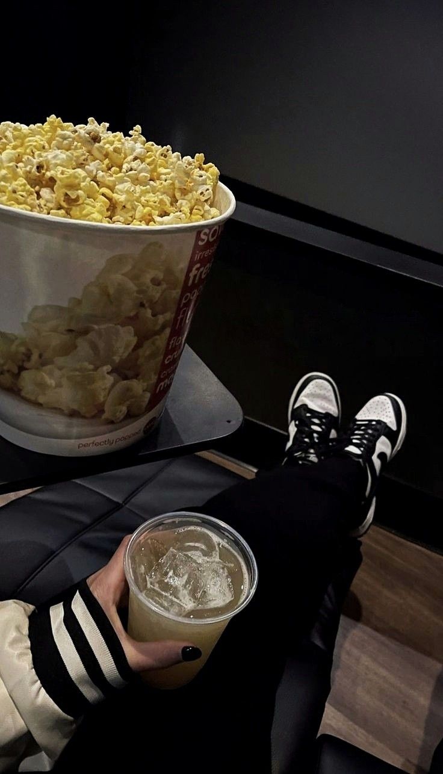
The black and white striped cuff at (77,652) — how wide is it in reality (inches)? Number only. 3.0
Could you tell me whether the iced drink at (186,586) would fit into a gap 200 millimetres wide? yes
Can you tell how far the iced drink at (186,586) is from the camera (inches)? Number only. 22.6
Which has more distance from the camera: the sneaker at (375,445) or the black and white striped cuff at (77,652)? sneaker
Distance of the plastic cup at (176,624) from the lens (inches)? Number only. 21.6
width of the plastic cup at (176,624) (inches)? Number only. 3.5
